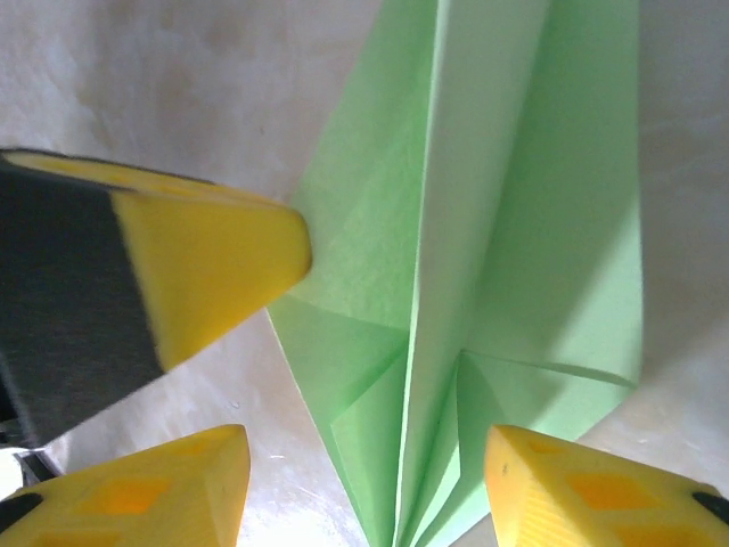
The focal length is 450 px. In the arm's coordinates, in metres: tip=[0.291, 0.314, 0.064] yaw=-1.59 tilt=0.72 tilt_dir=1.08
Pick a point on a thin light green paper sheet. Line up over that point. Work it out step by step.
Thin light green paper sheet: pixel (467, 301)
Where the gripper would land: (455, 388)
Gap right in the image ~ 0.002 m
Gap up in the image ~ 0.024 m
Image right, in the arm's axes = (cos(yaw), sin(yaw)) = (cos(-1.59), sin(-1.59)) = (-0.019, -1.000)
Image up, in the arm's axes = (-sin(yaw), cos(yaw)) = (1.000, -0.019)
Move = gap right * image right + gap up * image up = 0.002 * (-0.019, -1.000) + 0.024 * (1.000, -0.019) = (0.024, -0.002) m
New position = tip + move = (0.291, 0.314) + (0.024, -0.002) = (0.315, 0.312) m
Distance to move = sqrt(0.024**2 + (-0.002)**2) = 0.024 m
Lined up before moving (within 0.02 m)? 0.024 >= 0.02, so no
